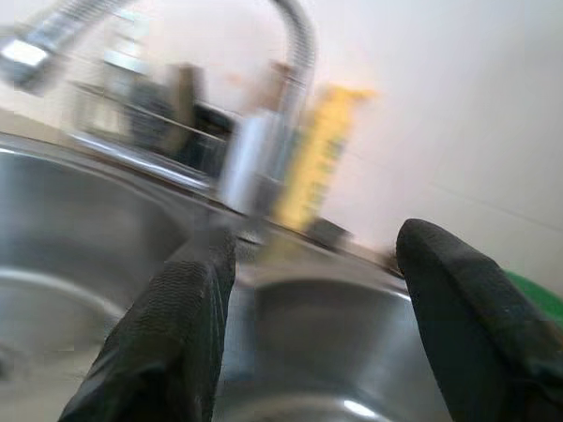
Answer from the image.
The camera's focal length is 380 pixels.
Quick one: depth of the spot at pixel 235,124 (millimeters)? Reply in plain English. The spot at pixel 235,124 is at a depth of 501 millimeters.
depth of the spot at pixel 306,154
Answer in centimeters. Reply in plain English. From where the picture was taken, the spot at pixel 306,154 is about 46.0 centimeters away.
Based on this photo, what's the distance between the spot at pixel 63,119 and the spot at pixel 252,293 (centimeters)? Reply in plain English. From the spot at pixel 63,119 to the spot at pixel 252,293 it is 43.1 centimeters.
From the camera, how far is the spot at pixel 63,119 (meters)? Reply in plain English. Seen from the camera, the spot at pixel 63,119 lies at a depth of 0.567 meters.
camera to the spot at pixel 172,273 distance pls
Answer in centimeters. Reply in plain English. The spot at pixel 172,273 is at a depth of 7.1 centimeters.
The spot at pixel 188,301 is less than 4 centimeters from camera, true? No
